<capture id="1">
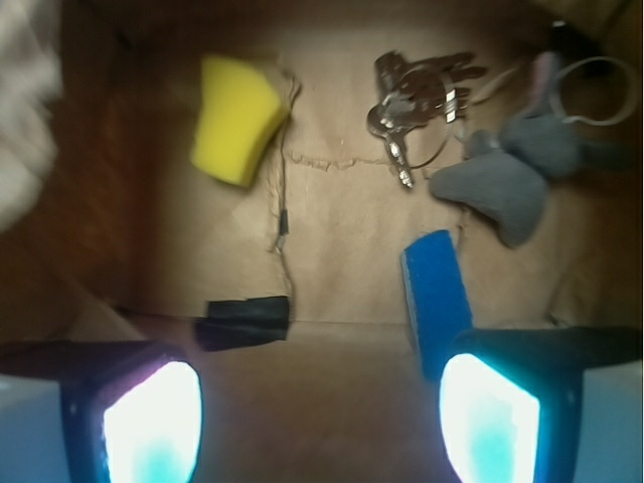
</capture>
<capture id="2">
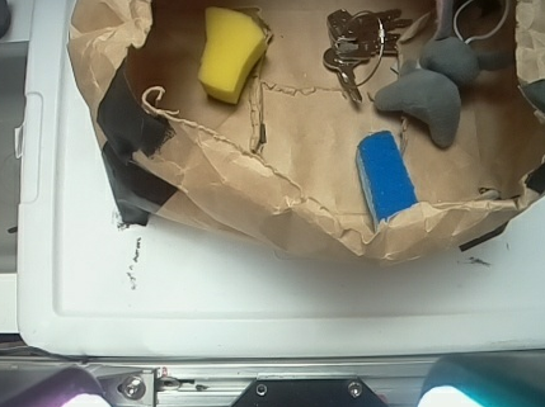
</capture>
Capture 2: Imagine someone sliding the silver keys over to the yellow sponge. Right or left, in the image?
Left.
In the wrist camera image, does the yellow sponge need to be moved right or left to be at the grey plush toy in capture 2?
Right.
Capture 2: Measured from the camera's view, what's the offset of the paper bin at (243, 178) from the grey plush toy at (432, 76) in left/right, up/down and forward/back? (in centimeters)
12.1 centimeters to the left, 8.2 centimeters down, 9.4 centimeters back.
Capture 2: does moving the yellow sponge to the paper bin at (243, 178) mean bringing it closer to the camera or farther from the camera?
Closer.
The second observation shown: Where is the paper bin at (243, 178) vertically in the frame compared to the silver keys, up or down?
Down.
